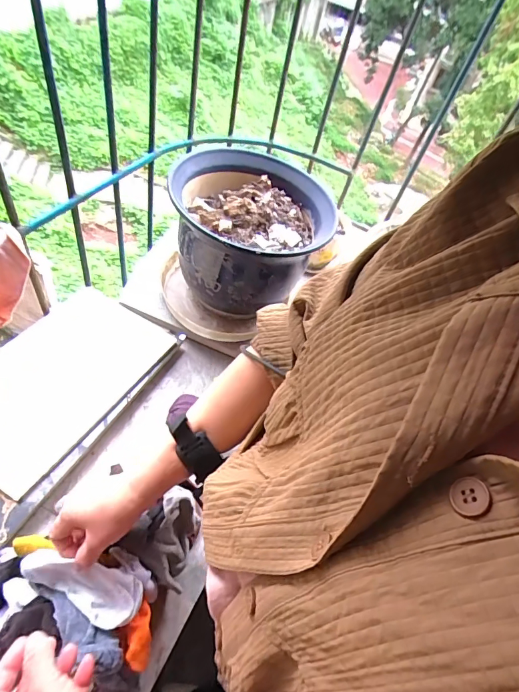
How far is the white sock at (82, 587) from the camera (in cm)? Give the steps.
Opposite edges: (20, 566), (149, 576)
True size ≈ 14.3 cm
Apparent size = √((149 − 20)² + (576 − 566)²) = 129 px
Focal length ≈ 400 px
Depth = focal length × true size / apparent size = 400 × 14.3 / 129 = 44.3 cm
